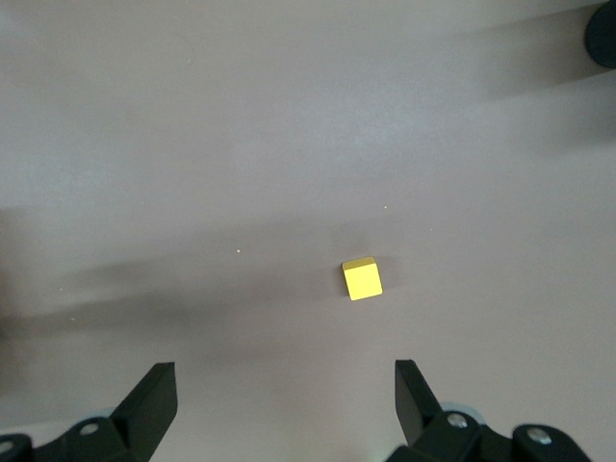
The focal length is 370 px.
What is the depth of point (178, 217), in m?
0.597
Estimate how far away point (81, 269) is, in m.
0.617
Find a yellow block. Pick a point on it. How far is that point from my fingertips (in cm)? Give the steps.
Where the fingertips would meet: at (285, 368), depth ≈ 16.4 cm
Yellow block: at (362, 278), depth ≈ 55.7 cm
Ahead = object depth - fingertip depth = 55.7 - 16.4 = 39.3 cm
Right of the fingertips ≈ 8.8 cm
Down from the fingertips ≈ 0.9 cm
Distance = √(ahead² + right² + down²) = √(39.3² + 8.8² + 0.9²) = 40.3 cm
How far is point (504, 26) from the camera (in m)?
0.534
